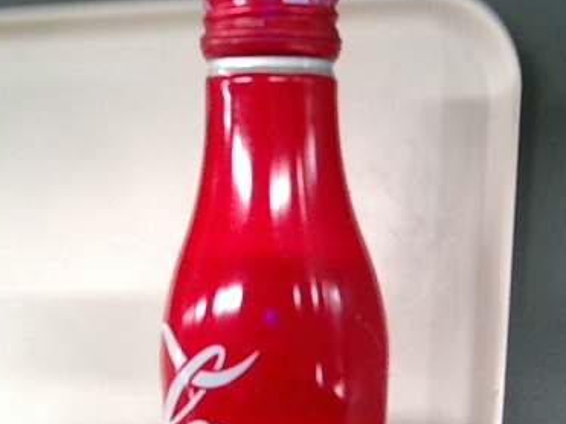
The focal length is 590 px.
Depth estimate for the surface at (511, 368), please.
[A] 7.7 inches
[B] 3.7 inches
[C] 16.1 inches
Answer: A
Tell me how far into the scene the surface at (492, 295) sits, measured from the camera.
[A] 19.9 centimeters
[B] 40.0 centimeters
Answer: A
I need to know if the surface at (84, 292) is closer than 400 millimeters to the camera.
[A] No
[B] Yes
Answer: B
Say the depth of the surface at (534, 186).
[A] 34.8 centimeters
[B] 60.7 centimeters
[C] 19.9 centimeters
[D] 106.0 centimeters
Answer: C
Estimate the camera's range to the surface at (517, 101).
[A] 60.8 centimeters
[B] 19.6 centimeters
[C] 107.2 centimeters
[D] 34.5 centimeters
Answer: B
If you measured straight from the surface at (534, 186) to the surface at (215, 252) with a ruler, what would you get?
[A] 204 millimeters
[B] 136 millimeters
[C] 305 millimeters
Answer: B
